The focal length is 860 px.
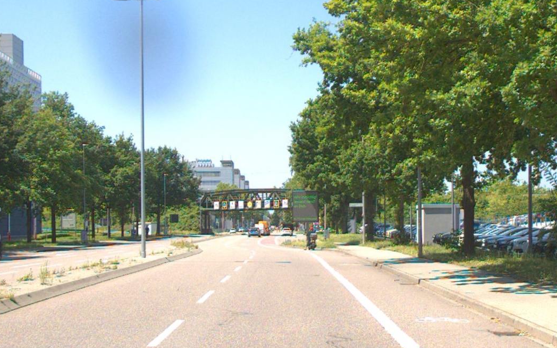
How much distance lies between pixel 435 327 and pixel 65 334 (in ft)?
18.4

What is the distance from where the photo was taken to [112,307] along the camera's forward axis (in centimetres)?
1555

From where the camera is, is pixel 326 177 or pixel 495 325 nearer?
pixel 495 325

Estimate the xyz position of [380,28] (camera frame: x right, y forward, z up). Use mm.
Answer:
(2446, 20791, 3323)

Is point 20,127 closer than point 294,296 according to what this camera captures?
No

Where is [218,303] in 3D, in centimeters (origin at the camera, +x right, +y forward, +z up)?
(-117, 1673, -242)

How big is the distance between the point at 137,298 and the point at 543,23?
9882 mm

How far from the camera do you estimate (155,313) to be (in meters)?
14.8

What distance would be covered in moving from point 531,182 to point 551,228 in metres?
6.18

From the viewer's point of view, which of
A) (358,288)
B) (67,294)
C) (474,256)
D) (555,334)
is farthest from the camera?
(474,256)

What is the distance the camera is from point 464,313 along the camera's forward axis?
50.7 feet

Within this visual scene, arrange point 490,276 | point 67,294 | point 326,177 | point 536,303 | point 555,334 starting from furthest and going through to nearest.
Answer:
point 326,177
point 490,276
point 67,294
point 536,303
point 555,334

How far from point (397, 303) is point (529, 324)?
4.54 meters

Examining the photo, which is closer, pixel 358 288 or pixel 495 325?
pixel 495 325

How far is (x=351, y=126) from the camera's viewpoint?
3430 centimetres

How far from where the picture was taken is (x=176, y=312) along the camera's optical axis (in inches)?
591

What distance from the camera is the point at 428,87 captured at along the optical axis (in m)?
21.5

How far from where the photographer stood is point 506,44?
18208mm

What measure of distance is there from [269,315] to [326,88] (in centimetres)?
1935

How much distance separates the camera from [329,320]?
1412 centimetres

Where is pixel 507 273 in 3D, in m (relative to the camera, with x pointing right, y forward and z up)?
(6.39, 23.73, -2.64)

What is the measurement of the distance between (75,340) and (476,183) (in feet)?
73.1

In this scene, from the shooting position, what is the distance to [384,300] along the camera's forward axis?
17919mm
